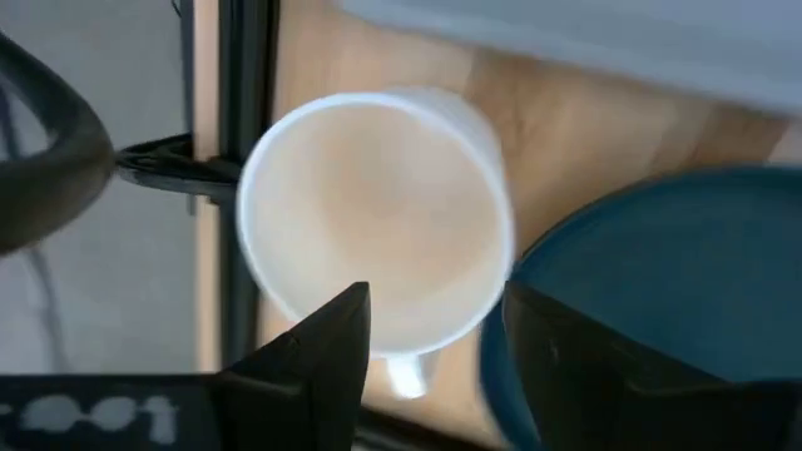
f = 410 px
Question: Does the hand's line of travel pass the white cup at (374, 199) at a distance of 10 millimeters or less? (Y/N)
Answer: N.

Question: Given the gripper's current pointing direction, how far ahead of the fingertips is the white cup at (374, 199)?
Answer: 11.6 centimeters forward.

